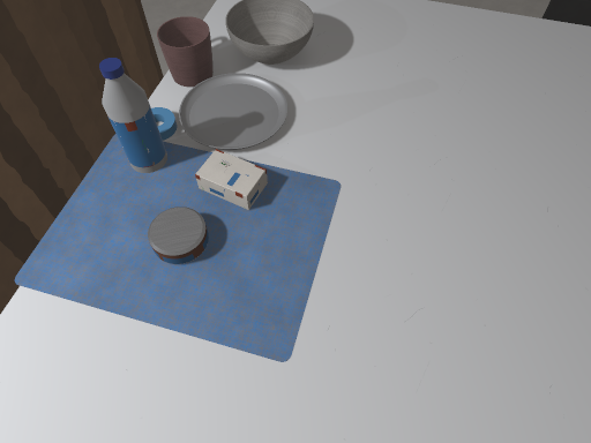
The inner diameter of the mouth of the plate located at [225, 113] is 8 in.
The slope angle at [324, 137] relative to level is 0 deg.
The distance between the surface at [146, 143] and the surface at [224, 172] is 5 in.
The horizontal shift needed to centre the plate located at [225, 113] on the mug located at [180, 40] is 6 in.
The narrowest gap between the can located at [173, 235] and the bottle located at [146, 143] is 4 in.
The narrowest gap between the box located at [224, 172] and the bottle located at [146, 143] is 3 in.
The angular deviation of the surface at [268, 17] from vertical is 34 deg.
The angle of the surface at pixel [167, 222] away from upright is 90 deg.
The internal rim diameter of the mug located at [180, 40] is 4 in.
